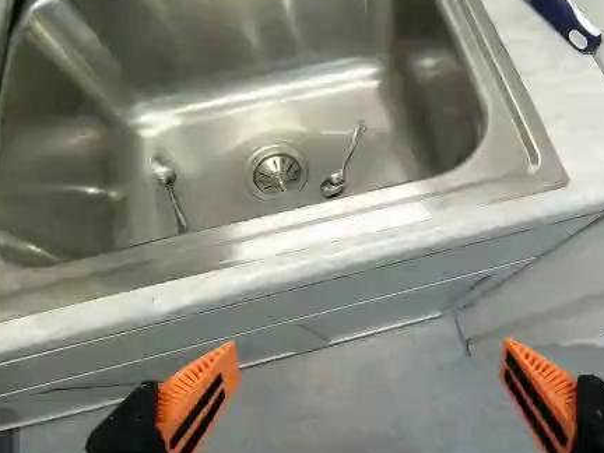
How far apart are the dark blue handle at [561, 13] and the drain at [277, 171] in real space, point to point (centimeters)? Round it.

44

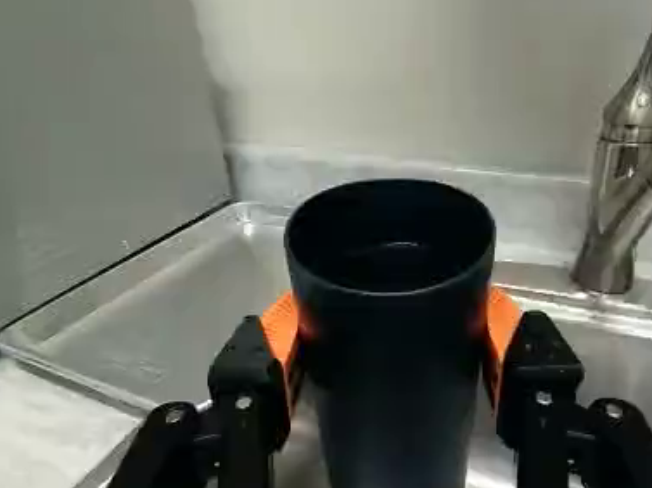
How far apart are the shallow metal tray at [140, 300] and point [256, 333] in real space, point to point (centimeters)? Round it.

38

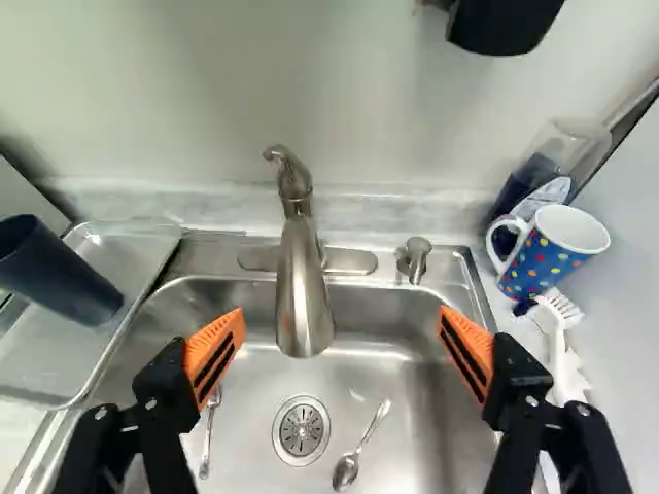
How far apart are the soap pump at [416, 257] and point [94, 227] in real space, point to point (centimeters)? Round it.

64

